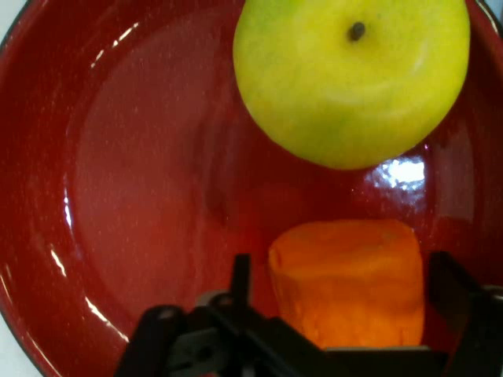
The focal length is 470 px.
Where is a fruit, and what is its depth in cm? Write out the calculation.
Position in the image: (346, 82)
Endpoints: (237, 84), (462, 84)
Apparent span = 462 - 237 = 225 px
Real span: about 8.5 cm
Distance = focal length * real span / apparent span = 470 * 8.5 / 225 = 17.8 cm
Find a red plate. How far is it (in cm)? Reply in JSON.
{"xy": [142, 177], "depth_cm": 23.9}
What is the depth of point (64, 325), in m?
0.233
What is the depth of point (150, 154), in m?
0.238
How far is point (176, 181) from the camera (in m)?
0.237
